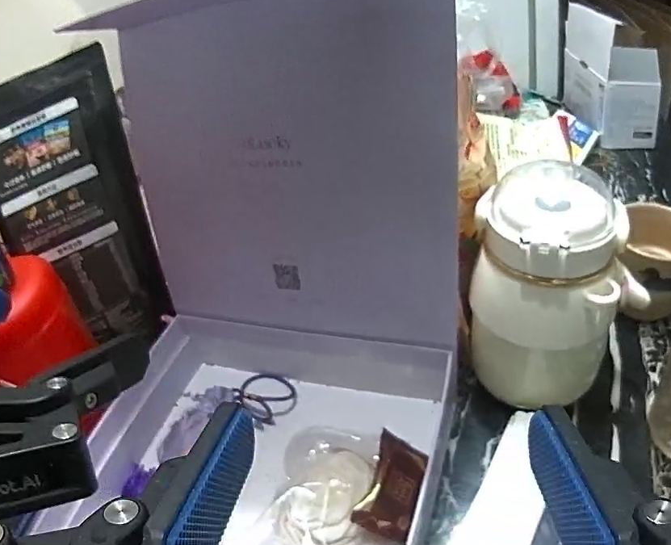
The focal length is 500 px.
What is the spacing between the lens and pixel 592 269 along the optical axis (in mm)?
247

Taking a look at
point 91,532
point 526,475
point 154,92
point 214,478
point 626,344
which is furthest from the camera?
point 626,344

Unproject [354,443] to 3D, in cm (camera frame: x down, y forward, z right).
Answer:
(11.5, 32.1, 1.1)

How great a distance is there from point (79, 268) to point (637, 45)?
70.6 cm

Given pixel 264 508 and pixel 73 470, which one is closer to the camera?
pixel 73 470

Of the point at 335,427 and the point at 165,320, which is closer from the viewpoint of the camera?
the point at 335,427

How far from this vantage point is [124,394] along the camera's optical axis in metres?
0.331

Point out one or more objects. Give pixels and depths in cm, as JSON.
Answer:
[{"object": "glossy brown chocolate wrapper", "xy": [394, 490], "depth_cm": 27.3}]

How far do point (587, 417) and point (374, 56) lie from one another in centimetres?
27.7

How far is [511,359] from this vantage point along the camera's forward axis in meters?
0.293

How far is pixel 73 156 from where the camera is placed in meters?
0.330

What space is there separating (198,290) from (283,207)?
109 mm

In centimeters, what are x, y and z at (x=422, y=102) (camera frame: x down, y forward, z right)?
(-8.7, 24.1, 4.3)

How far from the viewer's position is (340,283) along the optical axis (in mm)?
316

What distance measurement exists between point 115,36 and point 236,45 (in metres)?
0.467

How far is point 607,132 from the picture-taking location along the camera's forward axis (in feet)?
2.006

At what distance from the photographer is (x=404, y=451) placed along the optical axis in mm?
295

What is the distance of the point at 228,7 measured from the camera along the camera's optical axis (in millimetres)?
250
